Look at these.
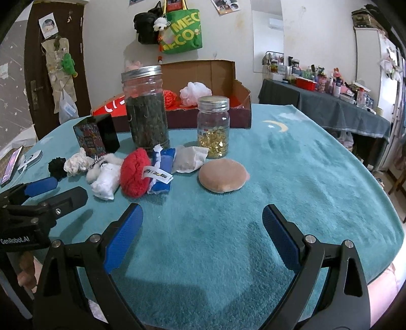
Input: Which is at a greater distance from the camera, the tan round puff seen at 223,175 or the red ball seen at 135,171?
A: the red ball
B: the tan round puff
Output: B
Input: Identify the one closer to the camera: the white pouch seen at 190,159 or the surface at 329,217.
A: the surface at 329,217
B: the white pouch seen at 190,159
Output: A
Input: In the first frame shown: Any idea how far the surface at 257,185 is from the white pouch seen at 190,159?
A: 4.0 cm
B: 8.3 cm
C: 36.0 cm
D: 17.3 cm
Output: B
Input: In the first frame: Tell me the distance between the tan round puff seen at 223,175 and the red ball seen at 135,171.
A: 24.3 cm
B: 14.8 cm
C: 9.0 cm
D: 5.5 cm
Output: C
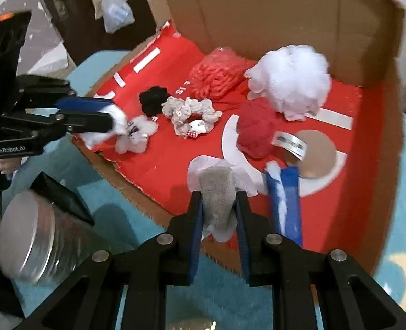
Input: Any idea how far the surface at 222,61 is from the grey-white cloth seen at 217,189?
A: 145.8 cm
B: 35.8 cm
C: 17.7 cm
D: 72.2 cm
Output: C
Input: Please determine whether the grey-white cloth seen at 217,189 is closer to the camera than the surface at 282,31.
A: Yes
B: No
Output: A
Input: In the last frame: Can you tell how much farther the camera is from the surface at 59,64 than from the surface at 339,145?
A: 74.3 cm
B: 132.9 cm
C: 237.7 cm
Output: A
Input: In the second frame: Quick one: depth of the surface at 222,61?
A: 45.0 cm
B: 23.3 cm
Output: B
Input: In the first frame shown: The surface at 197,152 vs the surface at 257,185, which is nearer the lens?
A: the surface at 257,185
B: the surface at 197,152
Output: A
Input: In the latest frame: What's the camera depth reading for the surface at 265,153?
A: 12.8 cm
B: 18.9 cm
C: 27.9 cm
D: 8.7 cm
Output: B
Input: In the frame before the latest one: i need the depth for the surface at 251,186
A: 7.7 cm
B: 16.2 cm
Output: B
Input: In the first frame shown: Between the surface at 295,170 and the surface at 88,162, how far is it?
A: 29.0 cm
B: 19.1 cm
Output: A
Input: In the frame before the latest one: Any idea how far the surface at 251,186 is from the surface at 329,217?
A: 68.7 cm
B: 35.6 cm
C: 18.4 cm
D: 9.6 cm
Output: D
